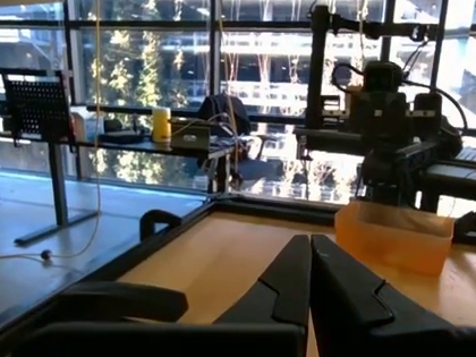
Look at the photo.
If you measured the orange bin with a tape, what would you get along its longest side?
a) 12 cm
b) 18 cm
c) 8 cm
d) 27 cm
b
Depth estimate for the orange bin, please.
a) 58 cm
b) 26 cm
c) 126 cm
a
